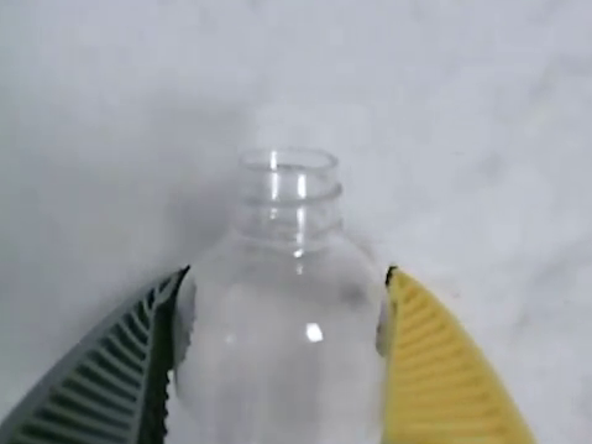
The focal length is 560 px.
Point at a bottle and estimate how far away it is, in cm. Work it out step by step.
Position in the image: (279, 370)
Endpoints: (175, 323), (380, 328)
Apparent size = sqrt((380 - 175)**2 + (328 - 323)**2) = 205 px
True size ~ 4.8 cm
Distance = focal length * true size / apparent size = 560 * 4.8 / 205 = 13.1 cm
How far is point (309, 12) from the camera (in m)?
0.118
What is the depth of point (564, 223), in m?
0.123
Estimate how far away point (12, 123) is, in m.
0.128
